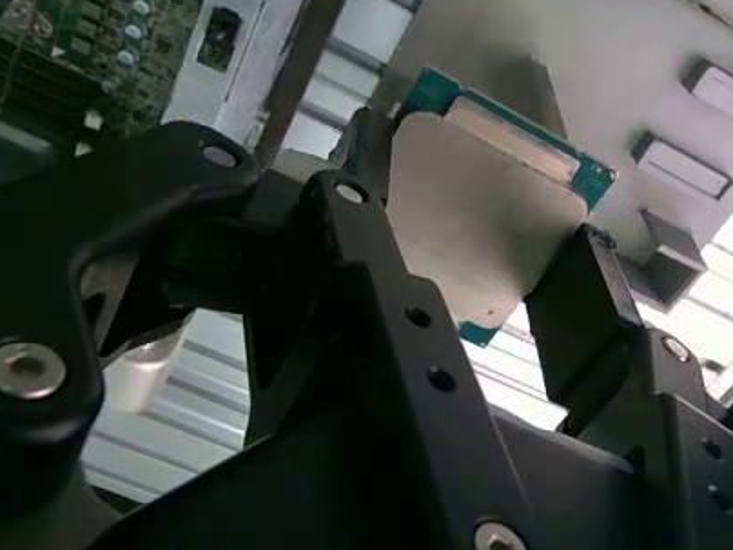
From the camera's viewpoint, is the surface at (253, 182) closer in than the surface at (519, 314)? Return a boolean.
True
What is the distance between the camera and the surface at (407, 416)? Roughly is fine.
0.07 metres.
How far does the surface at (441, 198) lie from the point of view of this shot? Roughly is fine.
0.14 metres.
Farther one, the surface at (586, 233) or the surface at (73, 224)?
The surface at (586, 233).
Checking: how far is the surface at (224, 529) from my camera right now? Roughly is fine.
0.06 metres.
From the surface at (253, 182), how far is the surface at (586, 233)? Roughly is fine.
0.07 metres.
